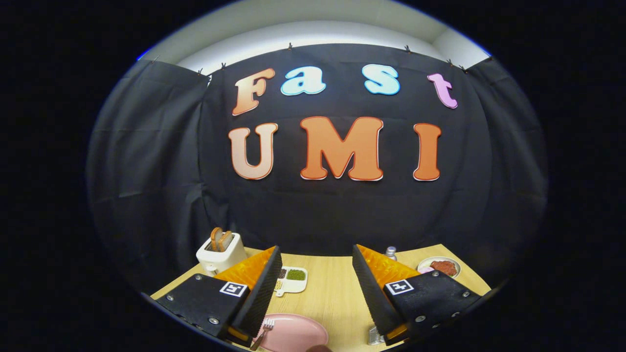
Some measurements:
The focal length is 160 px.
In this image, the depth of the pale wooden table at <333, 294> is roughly 0.404 m.
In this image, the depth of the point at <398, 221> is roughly 0.677 m.
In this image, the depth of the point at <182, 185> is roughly 0.684 m.
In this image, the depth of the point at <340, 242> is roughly 0.747 m.
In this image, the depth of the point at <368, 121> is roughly 0.614 m.
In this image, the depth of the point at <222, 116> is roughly 0.739 m.
